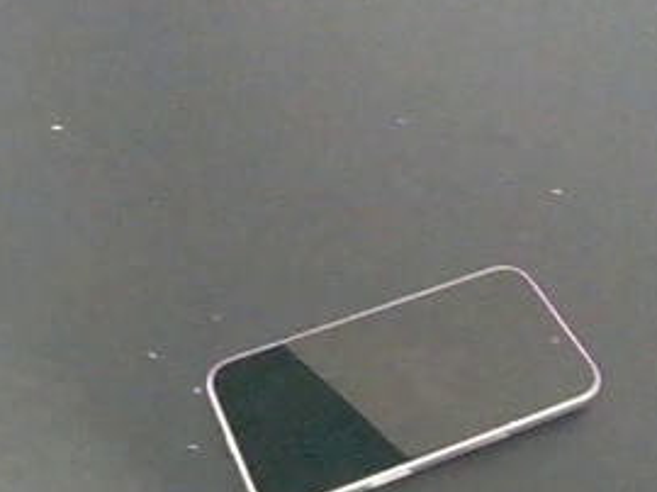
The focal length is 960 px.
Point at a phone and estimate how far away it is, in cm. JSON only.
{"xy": [405, 386], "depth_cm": 38.1}
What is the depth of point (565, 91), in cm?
49.7
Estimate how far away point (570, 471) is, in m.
0.36
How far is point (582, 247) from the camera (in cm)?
43.1
